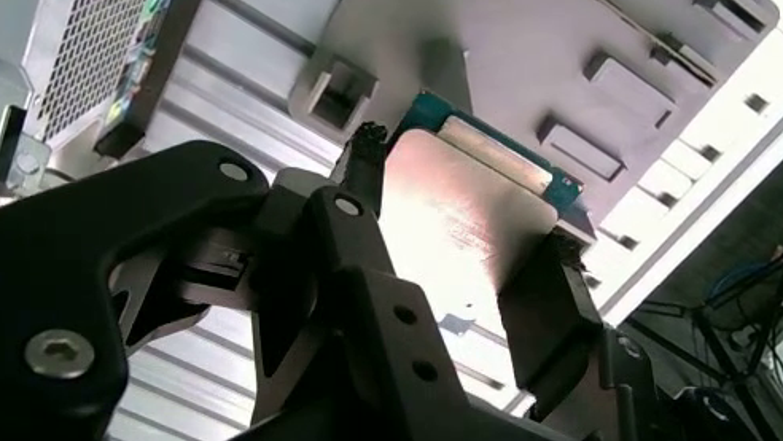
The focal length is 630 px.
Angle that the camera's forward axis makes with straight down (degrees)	29
